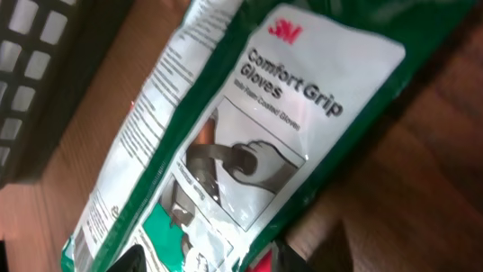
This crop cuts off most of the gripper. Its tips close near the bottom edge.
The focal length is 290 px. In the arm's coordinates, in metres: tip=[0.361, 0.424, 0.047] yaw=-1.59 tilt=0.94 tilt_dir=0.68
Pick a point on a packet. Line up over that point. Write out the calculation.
Packet: at (268, 91)
Going straight down, the gripper lands at: (254, 261)
Offset right in the picture ≈ 0.013 m
Offset up in the picture ≈ 0.068 m
Picture right, in the arm's axes = (cos(yaw), sin(yaw)) = (cos(-1.59), sin(-1.59)) = (-0.019, -1.000)
Picture up, in the arm's axes = (-sin(yaw), cos(yaw)) = (1.000, -0.019)
Move = offset right × picture right + offset up × picture up = 0.013 × (-0.019, -1.000) + 0.068 × (1.000, -0.019) = (0.068, -0.014) m
Target = tip + move = (0.361, 0.424) + (0.068, -0.014) = (0.429, 0.410) m
Length of the move = √(0.068² + (-0.014)²) = 0.069 m
Lined up already (within 0.02 m)? 0.069 ≥ 0.02, so no
